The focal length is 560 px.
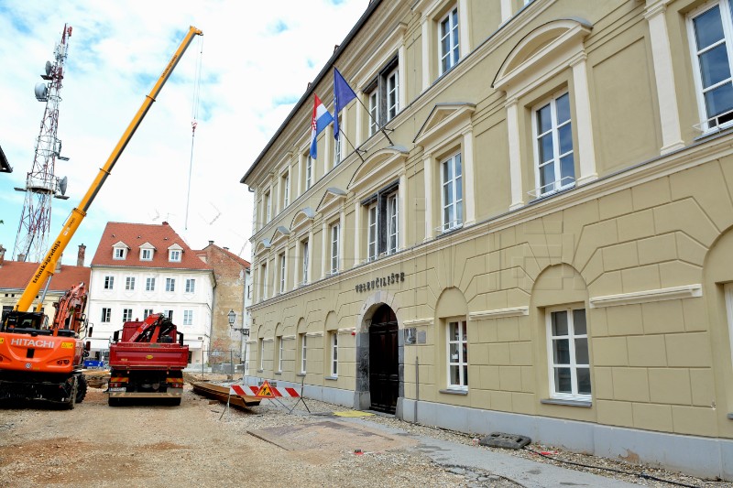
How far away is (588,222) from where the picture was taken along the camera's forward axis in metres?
8.64

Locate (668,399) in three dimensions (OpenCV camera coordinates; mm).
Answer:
(3862, 1993, 7184)

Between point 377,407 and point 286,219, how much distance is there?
36.3ft

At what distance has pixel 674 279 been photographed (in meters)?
7.28

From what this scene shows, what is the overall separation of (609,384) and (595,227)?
91.5 inches

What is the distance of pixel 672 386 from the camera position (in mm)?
7148

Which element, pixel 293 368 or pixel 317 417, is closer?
pixel 317 417

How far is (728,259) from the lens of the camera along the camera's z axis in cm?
673

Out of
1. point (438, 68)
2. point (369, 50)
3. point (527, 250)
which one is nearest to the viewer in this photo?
point (527, 250)

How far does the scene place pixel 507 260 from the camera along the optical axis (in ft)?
33.8

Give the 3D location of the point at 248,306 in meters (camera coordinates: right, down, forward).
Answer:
(-6.03, 3.19, 28.77)

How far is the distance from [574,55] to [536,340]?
4.72 meters

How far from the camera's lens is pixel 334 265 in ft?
60.7

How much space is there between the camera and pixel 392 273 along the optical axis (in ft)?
47.2

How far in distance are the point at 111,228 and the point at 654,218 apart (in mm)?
57424

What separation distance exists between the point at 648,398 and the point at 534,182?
13.4 ft

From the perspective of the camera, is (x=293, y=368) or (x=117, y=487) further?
(x=293, y=368)

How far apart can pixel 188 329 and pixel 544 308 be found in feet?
161

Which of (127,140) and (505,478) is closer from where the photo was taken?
(505,478)

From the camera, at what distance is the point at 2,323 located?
15.9 metres

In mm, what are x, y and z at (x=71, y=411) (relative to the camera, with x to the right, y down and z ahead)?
(-8103, 4598, 15398)

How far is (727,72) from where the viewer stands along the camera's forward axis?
7.05m

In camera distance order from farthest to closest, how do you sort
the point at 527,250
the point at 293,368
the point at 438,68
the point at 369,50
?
the point at 293,368, the point at 369,50, the point at 438,68, the point at 527,250
